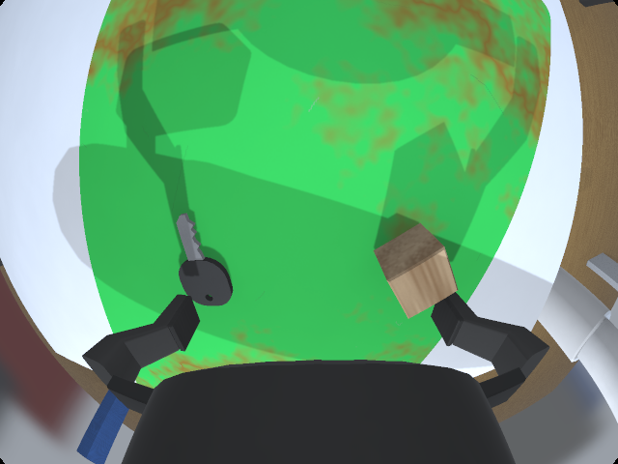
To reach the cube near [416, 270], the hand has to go right.
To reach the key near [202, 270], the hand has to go left.
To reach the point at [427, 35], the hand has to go right.
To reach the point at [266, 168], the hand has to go left.
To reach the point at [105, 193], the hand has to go left.
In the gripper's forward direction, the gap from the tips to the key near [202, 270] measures 1.0 cm.
